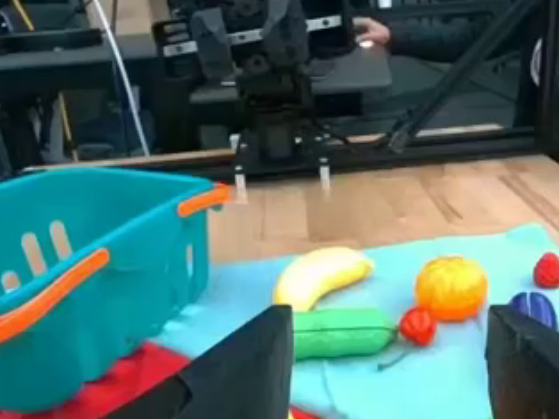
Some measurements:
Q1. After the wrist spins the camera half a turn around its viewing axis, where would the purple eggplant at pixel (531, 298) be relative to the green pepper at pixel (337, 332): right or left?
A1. left

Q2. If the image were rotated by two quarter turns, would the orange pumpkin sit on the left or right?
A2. left

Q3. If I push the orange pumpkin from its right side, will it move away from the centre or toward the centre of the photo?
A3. toward the centre

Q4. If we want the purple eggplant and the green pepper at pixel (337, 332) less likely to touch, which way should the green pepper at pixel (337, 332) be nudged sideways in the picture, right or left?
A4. left

